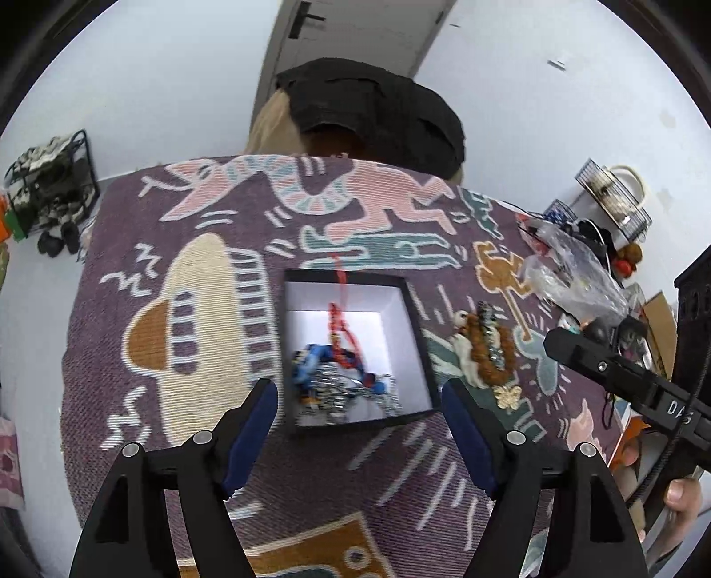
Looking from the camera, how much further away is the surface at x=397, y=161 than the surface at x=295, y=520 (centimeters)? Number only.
40.5
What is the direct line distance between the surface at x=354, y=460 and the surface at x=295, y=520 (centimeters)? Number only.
6.8
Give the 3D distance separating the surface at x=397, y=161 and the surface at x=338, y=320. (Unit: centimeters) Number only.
47.5
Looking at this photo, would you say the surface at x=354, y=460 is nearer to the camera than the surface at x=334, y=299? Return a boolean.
true
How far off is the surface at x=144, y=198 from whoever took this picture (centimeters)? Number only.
24.0
